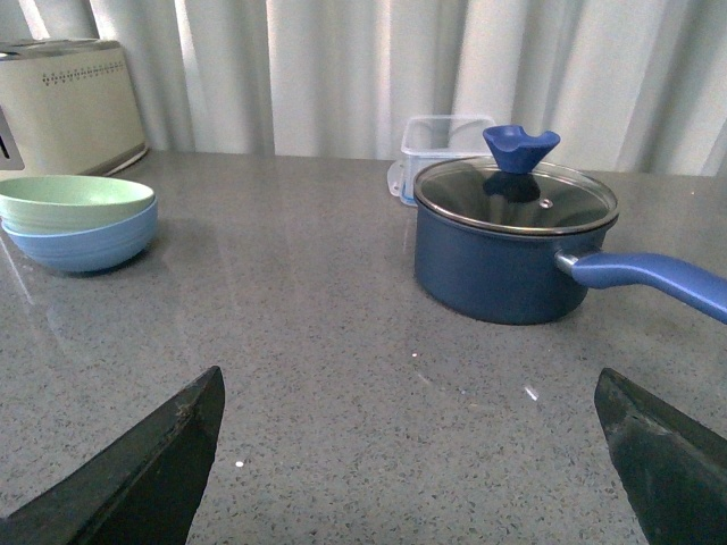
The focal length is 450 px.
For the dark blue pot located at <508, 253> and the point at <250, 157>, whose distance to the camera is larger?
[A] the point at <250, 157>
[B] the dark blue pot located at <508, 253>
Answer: A
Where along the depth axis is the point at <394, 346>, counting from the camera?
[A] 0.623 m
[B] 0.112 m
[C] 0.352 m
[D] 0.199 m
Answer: C
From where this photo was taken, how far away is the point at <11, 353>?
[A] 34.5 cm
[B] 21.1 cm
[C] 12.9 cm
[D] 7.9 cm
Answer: A
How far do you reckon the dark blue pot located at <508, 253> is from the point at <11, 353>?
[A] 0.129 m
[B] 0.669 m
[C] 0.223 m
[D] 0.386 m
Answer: D
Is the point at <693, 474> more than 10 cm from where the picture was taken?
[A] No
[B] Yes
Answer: A
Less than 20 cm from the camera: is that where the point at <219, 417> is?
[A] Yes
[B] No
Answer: A
